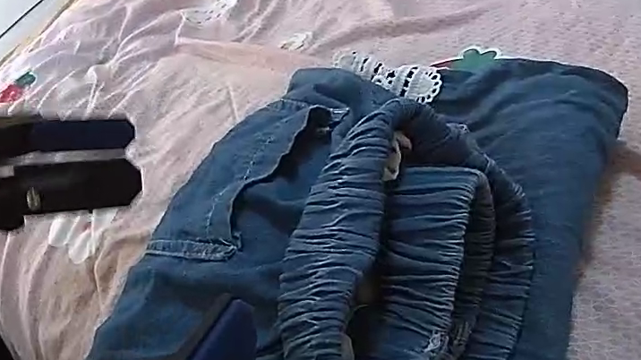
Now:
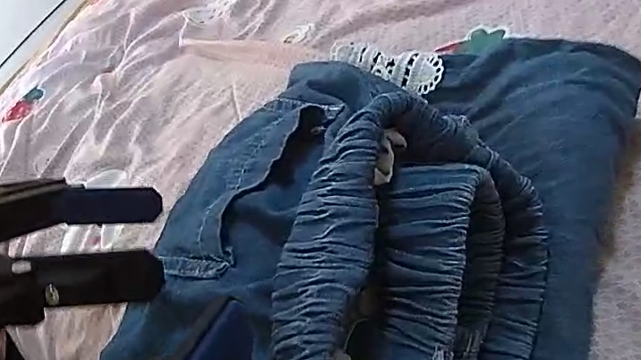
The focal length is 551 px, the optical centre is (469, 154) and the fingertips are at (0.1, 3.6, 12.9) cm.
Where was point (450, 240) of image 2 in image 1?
[450, 234]
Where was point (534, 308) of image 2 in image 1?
[519, 304]
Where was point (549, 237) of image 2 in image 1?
[535, 240]
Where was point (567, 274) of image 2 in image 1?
[552, 275]
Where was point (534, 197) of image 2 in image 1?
[524, 203]
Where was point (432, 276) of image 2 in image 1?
[432, 266]
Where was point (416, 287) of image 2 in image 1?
[416, 276]
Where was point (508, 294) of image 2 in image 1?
[496, 290]
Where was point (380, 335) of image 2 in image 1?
[378, 320]
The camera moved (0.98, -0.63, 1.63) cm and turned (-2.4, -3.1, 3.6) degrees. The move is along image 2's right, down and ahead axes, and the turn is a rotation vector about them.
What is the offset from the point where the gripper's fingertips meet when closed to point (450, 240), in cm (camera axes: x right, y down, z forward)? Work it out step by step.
In image 1: (450, 234)
Lens distortion: small
Corrected for the turn = (450, 234) rotated by (2.4, 3.1, -3.6) degrees = (484, 211)
Disparity in x = 484 - 450 = 34 px
Pixels from centre = 484 - 469 = 15 px
Depth = (focal length · move right - pixels from centre · move ahead) / disparity = (551 · 0.98 - 15 · 1.63) / 34 = (539.98 - 24.45) / 34 = 515.53 / 34 = 15.2 cm
Right of the camera = (x - centre x) · depth / focal length = (450 - 469) · 15.2 / 551 = -0.5 cm
Down from the camera = (y - centre y) · depth / focal length = (240 - 154) · 15.2 / 551 = 2.4 cm
From the fingertips = (right, down, depth) - fingertips = (-0.5, 2.4, 15.2) - (0.1, 3.6, 12.9) = (-0.6, -1.2, 2.3) cm
Between the fingers? no
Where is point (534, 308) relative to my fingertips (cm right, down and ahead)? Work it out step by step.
In image 1: (519, 304)
Lens distortion: small
Corrected for the turn = (519, 304) rotated by (2.4, 3.1, -3.6) degrees = (557, 276)
Disparity in y = 276 - 308 = -32 px
Pixels from centre = 276 - 154 = 122 px
Depth = (focal length · move down - pixels from centre · move ahead) / disparity = (551 · (-0.63) - 122 · 1.63) / (-32) = (-347.13 - 198.86) / (-32) = -545.99 / (-32) = 17.1 cm
Right of the camera = (x - centre x) · depth / focal length = (534 - 469) · 17.1 / 551 = 2.0 cm
Down from the camera = (y - centre y) · depth / focal length = (308 - 154) · 17.1 / 551 = 4.8 cm
From the fingertips = (right, down, depth) - fingertips = (2.0, 4.8, 17.1) - (0.1, 3.6, 12.9) = (1.9, 1.2, 4.2) cm
Between the fingers? no
